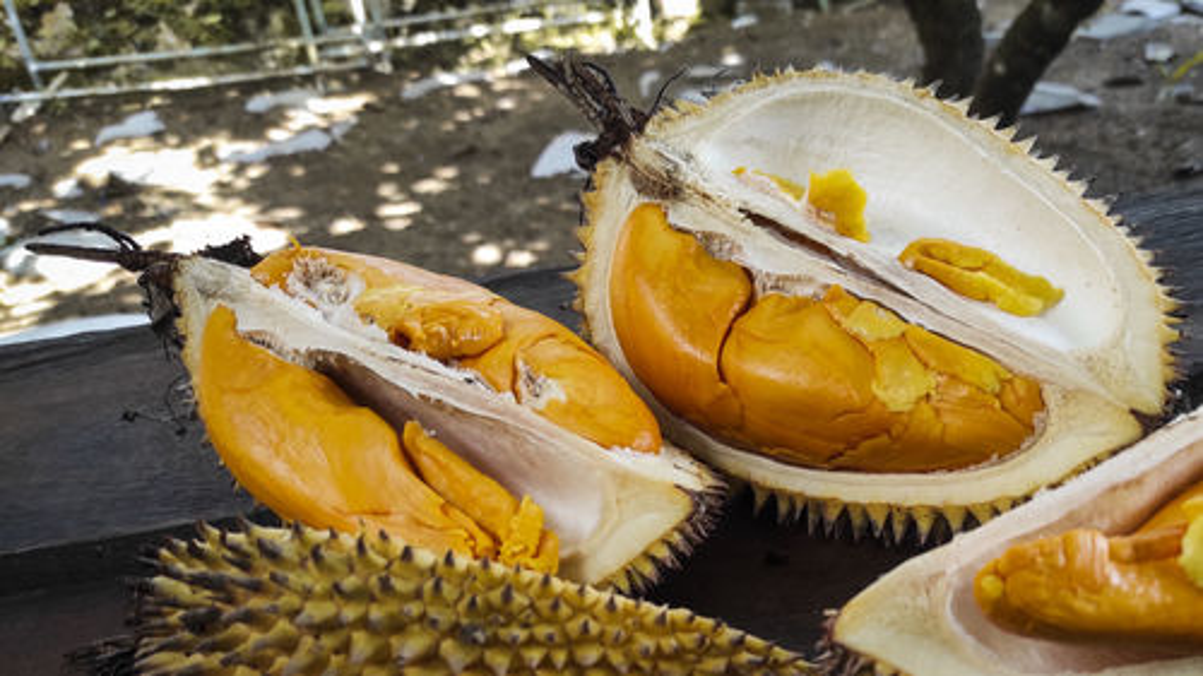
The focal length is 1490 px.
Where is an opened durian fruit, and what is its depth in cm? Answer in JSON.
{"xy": [424, 412], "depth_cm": 36.0}
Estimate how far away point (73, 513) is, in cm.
41.5
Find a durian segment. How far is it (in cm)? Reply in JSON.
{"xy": [405, 617], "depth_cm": 30.6}
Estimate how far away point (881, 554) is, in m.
0.376
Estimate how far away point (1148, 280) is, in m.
0.373
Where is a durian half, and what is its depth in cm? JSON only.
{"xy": [819, 263], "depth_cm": 38.0}
